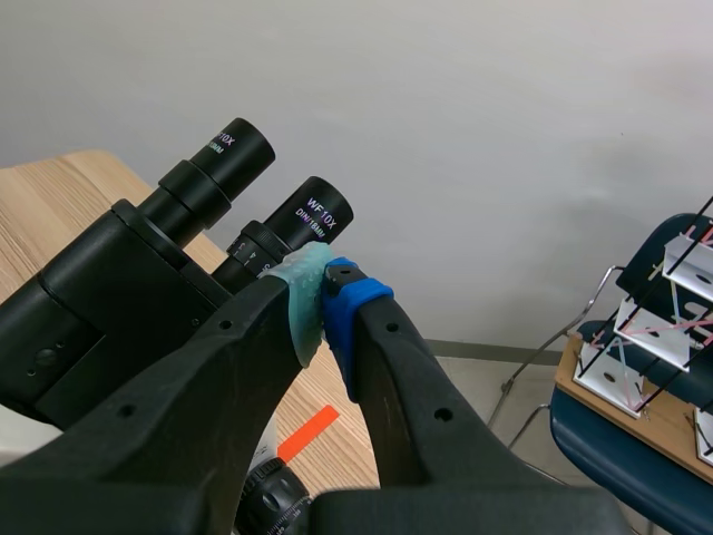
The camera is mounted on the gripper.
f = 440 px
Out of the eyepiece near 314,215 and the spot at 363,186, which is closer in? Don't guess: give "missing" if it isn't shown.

eyepiece near 314,215

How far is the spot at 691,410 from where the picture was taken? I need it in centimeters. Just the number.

102

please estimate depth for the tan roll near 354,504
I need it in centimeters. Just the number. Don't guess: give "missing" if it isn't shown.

missing

